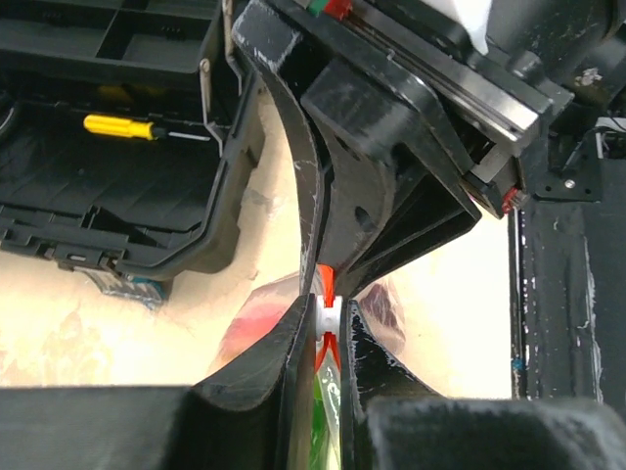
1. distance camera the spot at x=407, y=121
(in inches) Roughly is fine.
Roughly 3 inches
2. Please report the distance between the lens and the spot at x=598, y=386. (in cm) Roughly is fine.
Roughly 35 centimetres
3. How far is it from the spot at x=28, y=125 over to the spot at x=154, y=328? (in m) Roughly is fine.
Roughly 0.30 metres
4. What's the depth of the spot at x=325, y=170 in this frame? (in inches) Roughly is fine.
Roughly 5 inches
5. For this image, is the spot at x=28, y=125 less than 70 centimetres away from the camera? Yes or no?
Yes
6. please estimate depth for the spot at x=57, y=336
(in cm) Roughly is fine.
Roughly 44 centimetres
